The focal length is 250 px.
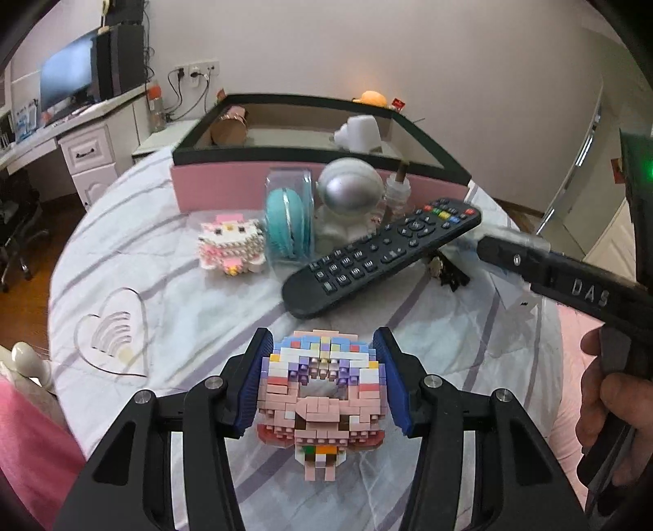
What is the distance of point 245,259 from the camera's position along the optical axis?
6.06 inches

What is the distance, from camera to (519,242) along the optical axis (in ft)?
0.411

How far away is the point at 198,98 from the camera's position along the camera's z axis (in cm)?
101.7

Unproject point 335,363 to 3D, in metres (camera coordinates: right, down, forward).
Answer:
(0.006, 0.038, 0.096)

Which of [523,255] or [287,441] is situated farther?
[523,255]

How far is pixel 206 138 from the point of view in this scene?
24.0 centimetres

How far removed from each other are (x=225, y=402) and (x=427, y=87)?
1.722 m

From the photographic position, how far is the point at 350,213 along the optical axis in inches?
6.87

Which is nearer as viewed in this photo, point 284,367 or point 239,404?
point 239,404

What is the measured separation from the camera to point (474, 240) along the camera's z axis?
15.5 cm

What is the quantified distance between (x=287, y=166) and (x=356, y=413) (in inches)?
6.92

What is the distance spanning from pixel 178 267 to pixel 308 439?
0.141 m

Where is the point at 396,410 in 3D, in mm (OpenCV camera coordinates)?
(26, 48, 74)

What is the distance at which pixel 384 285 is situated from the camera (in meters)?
0.177

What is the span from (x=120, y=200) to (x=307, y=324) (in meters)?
0.233

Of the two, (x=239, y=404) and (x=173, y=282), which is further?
(x=173, y=282)

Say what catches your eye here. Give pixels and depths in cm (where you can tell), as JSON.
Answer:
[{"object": "black remote control", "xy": [379, 255], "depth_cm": 15.1}, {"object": "pink-and-white brick cat", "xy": [230, 245], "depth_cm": 14.9}, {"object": "clear case", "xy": [285, 220]}, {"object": "striped white bedsheet", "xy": [163, 265], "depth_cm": 15.6}, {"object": "small glass bottle", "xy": [398, 192]}]

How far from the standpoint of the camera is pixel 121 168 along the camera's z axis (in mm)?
778
